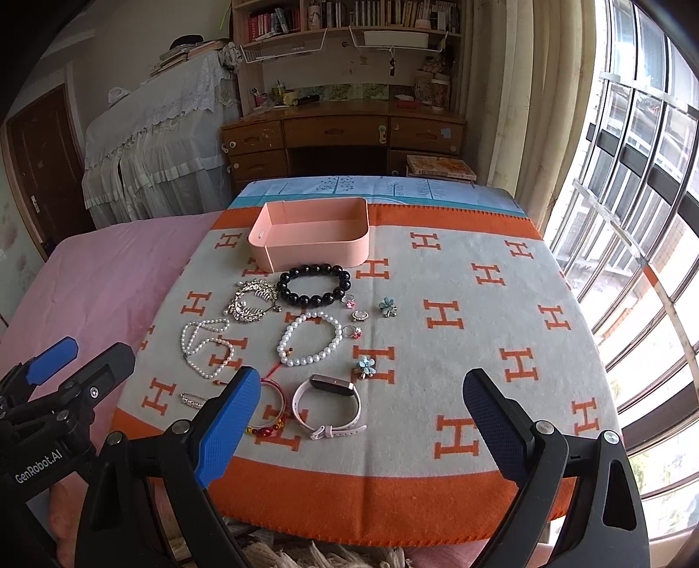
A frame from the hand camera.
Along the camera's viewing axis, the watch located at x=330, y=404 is 25.7 centimeters out.
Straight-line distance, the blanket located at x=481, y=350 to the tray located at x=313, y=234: 31.8 centimeters.
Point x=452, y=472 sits 20.5 centimeters from the camera.
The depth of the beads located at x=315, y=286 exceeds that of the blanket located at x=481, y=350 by 7.1 centimeters.
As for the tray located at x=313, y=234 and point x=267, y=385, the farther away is the tray located at x=313, y=234.
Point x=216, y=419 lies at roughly 7.4 centimeters from the camera.
